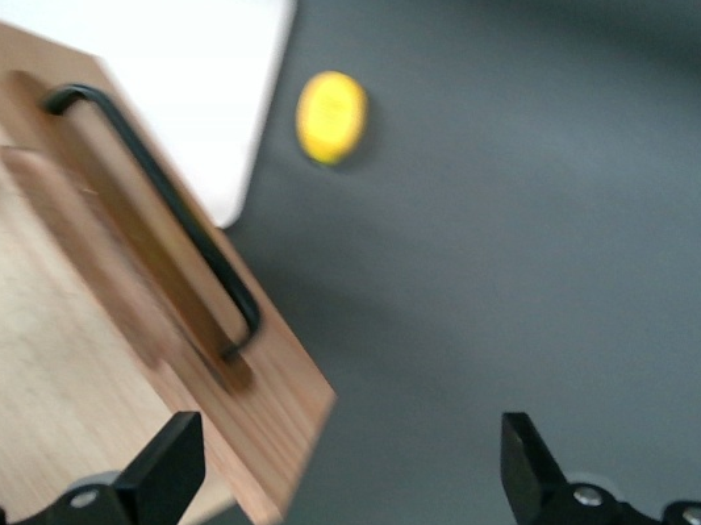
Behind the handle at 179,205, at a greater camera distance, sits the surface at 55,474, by 119 mm.
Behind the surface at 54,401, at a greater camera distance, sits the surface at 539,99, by 155 mm.
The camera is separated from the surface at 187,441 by 137 mm.
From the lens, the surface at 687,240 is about 472 mm away.
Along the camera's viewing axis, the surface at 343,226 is 524 mm out.
